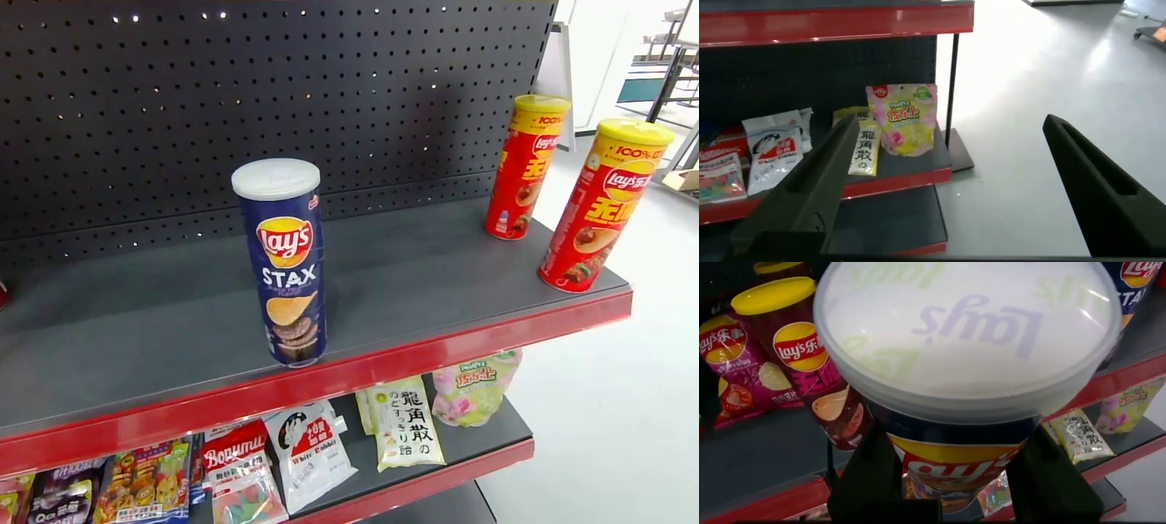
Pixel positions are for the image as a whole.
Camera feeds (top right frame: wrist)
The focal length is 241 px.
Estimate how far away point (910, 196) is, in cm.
105.8
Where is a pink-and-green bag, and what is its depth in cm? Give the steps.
Pixel: (901, 115)
Endpoints: (875, 120), (935, 120)
Apparent size = 935 − 875 = 60 px
True size ≈ 15.6 cm
Distance = focal length × true size ÷ apparent size = 241 × 15.6 ÷ 60 = 62.7 cm
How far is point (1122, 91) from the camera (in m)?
1.891
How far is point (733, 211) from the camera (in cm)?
57.5
